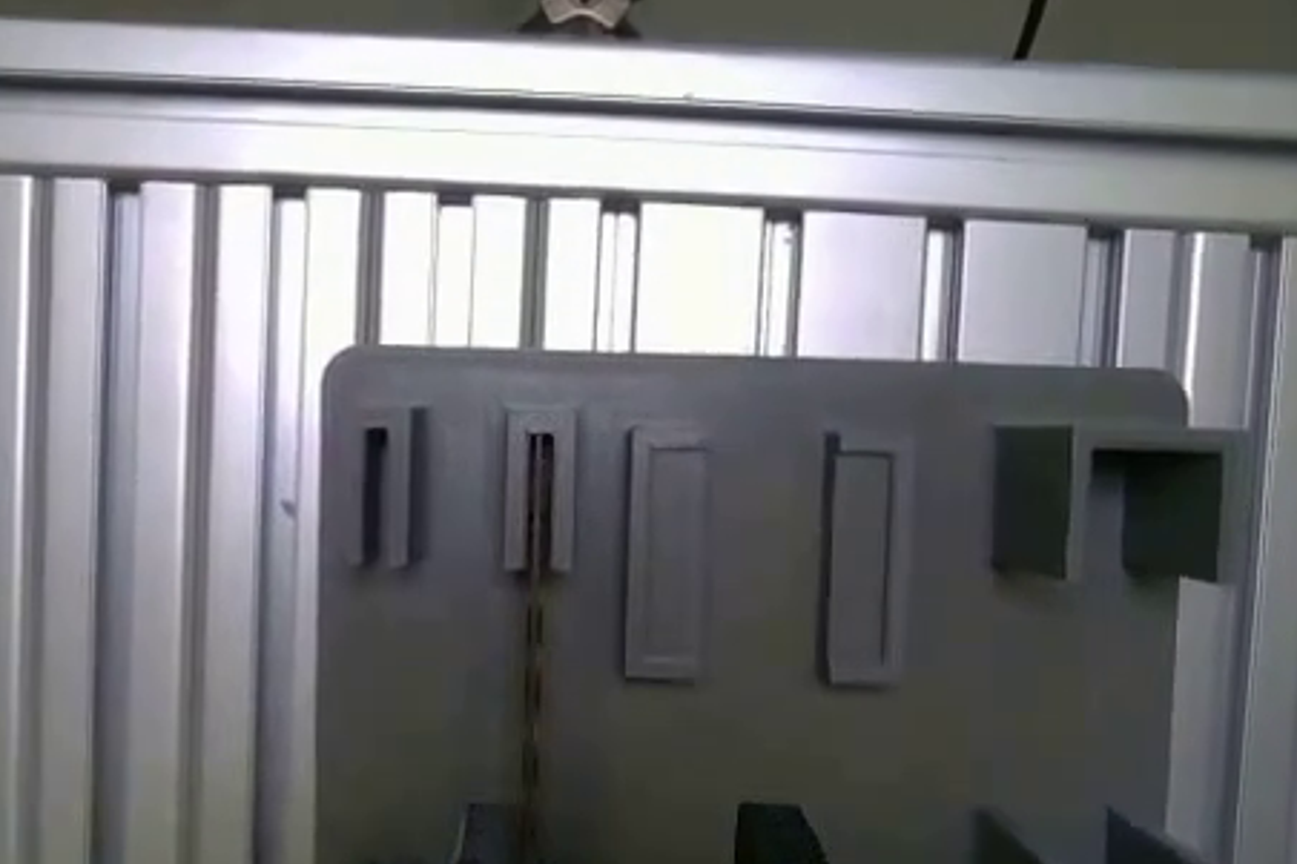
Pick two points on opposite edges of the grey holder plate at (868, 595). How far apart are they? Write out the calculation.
Physical span ≈ 20.4 cm
Edge pixels: (320, 738), (1166, 760)
Apparent span = √((1166 − 320)² + (760 − 738)²) = 846 px
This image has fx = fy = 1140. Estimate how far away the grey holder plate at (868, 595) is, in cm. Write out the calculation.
Distance = focal length × physical span ÷ apparent span = 1140 × 20.4 ÷ 846 = 27.5 cm
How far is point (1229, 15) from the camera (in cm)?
104.8
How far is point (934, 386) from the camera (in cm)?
26.6
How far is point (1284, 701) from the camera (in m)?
0.279
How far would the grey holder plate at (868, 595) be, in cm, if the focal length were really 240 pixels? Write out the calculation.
Distance = focal length × physical span ÷ apparent span = 240 × 20.4 ÷ 846 = 5.8 cm
